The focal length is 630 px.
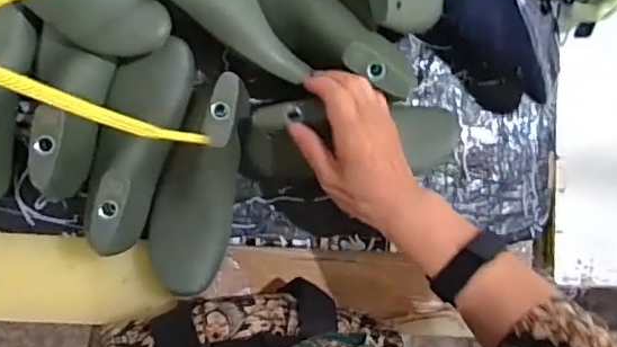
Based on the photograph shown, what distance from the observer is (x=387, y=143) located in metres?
0.494

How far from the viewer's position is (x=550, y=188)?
63.6 centimetres

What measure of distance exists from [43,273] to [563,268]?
51.1 cm

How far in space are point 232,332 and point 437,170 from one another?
261 millimetres

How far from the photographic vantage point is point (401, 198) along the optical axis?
48.7 cm

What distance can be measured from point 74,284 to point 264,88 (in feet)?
0.827

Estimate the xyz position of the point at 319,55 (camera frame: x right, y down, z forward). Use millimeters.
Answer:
(9, -101, 538)

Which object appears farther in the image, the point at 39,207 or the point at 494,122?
the point at 494,122

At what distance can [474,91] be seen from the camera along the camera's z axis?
621 millimetres

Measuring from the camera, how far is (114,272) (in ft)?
1.933

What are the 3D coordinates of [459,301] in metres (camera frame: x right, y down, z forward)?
(0.115, 0.097, 0.473)

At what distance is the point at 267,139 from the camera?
531mm

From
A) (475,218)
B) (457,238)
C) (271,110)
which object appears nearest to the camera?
(457,238)

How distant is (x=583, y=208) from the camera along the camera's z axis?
2.109ft

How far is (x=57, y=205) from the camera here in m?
0.558

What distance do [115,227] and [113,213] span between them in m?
0.011

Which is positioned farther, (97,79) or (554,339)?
(97,79)

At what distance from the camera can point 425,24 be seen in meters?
0.568

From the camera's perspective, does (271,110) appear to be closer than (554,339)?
No

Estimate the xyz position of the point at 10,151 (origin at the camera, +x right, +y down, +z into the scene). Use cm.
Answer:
(-25.8, -1.9, 54.7)

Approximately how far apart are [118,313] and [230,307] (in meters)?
0.130

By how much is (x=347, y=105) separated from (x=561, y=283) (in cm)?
32.4

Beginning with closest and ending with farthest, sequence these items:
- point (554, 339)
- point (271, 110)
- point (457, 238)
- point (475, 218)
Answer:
point (554, 339)
point (457, 238)
point (271, 110)
point (475, 218)
